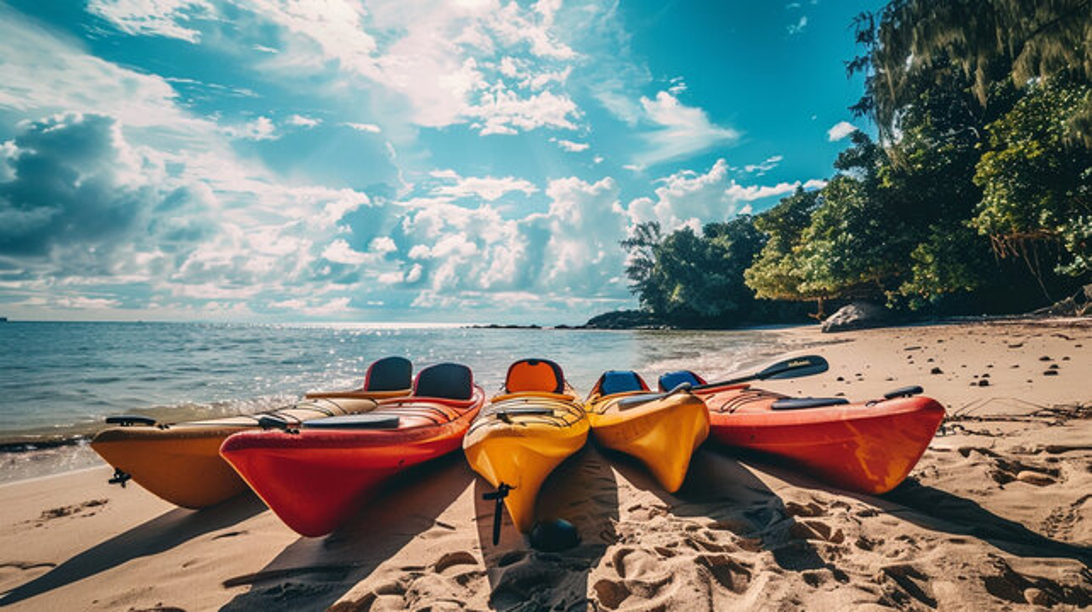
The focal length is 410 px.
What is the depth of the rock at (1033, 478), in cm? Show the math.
Endpoints: (1016, 474), (1056, 482)
Real size ≈ 30.6 cm
Size in pixels = √((1056 − 1016)² + (482 − 474)²) = 41 px
Depth = focal length × real size ÷ size in pixels = 410 × 30.6 ÷ 41 = 306.0 cm
